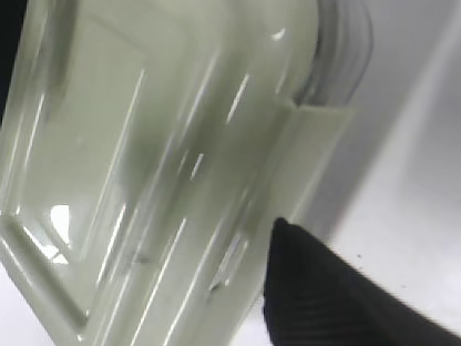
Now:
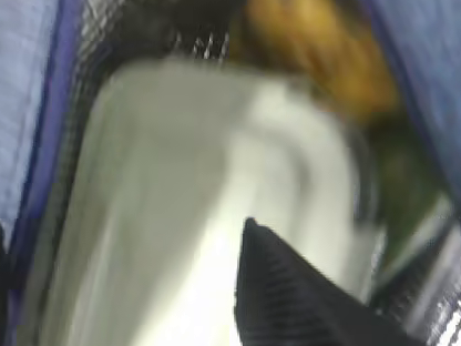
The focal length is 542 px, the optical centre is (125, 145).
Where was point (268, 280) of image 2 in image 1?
on the gripper
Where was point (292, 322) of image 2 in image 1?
on the gripper
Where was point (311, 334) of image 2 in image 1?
on the gripper
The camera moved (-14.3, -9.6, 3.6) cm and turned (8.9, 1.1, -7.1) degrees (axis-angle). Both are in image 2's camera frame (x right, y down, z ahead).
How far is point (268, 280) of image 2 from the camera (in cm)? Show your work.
Same point in image 1: it moves with the camera, so can't triangulate
Estimated depth: about 9.8 cm
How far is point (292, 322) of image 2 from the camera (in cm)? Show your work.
Same point in image 1: it moves with the camera, so can't triangulate
Estimated depth: about 8.8 cm
